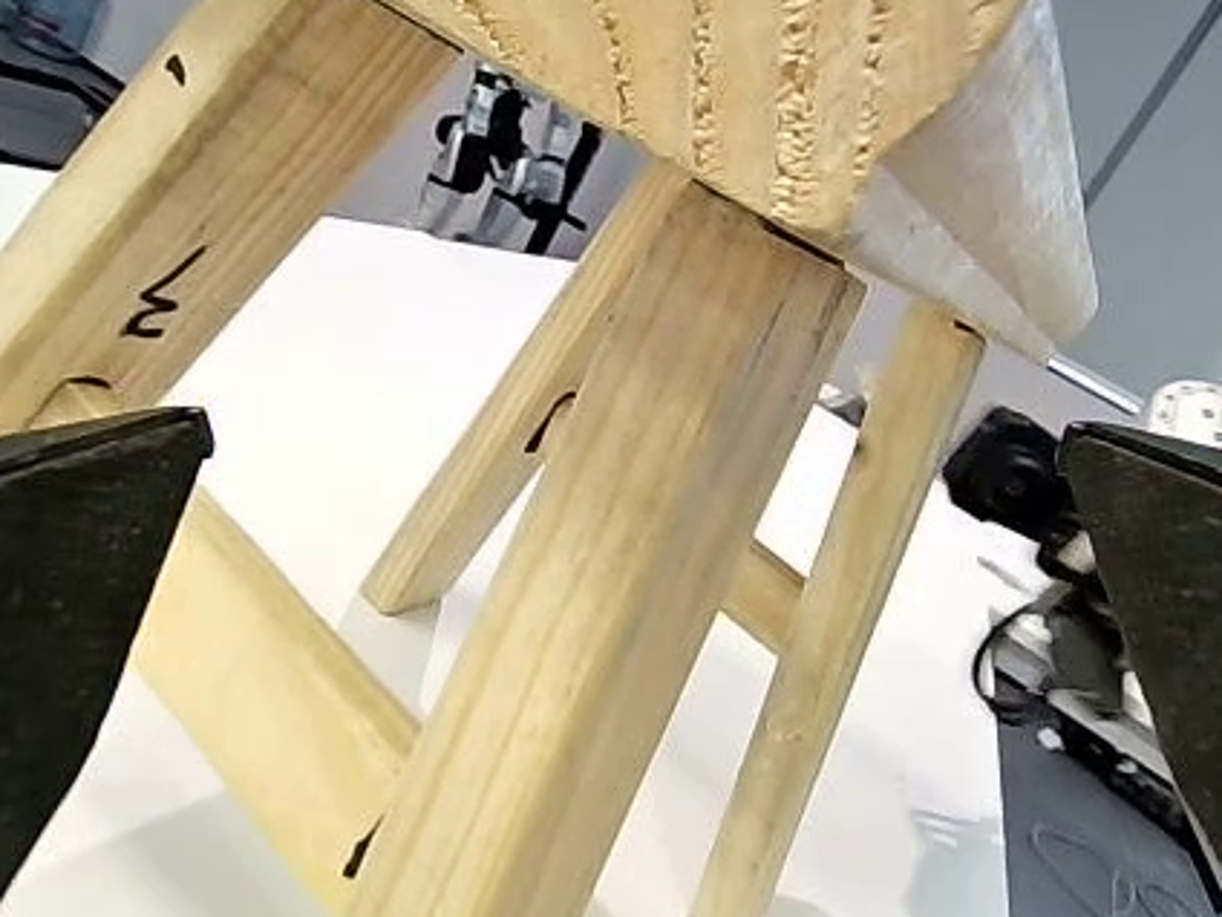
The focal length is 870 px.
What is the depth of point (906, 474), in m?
0.27
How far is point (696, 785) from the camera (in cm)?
35.7
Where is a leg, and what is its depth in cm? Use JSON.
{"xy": [909, 419], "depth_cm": 26.8}
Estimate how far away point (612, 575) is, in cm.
10.7
